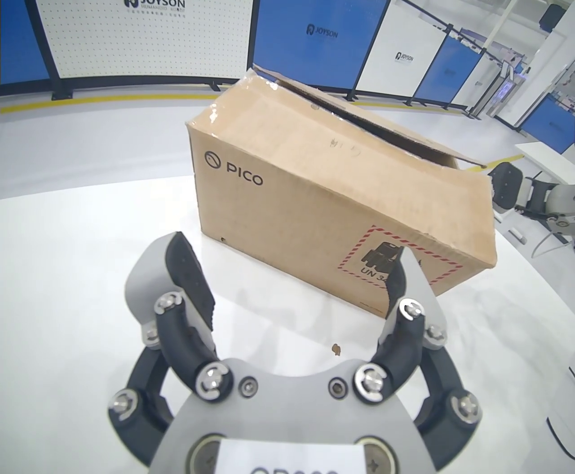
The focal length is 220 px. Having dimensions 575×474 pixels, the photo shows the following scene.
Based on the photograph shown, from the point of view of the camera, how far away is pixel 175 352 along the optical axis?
0.067 m

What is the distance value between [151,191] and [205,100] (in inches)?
76.77

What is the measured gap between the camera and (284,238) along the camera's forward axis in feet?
0.846

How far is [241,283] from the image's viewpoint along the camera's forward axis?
0.288 m

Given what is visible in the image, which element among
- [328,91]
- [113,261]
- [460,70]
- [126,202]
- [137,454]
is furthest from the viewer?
[460,70]

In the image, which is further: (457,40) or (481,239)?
(457,40)

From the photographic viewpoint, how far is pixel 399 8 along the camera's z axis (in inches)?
81.29

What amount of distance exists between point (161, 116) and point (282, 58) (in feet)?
4.343

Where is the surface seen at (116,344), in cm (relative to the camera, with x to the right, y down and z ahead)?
(-18.5, 11.2, 21.2)

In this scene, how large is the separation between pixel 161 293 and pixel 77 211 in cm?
33.0

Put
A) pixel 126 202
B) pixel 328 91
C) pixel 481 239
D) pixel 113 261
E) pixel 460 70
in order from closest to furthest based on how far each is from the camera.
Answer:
pixel 481 239
pixel 113 261
pixel 126 202
pixel 328 91
pixel 460 70

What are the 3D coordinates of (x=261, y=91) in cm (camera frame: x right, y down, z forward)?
(-3.7, -16.8, 24.2)

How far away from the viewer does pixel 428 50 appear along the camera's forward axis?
2.661 meters

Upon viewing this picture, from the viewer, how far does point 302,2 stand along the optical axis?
1.733 metres

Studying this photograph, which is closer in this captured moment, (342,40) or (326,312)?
(326,312)

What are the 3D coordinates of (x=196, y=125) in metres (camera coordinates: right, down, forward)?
(-0.089, -0.102, 0.192)

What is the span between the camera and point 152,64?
5.224ft

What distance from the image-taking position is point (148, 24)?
1.395m

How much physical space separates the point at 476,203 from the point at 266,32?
2430 mm

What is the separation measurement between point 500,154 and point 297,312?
180.42 inches

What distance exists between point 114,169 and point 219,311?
1.341 metres

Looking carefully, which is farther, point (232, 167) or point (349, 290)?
point (349, 290)

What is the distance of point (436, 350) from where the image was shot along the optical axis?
0.077 meters
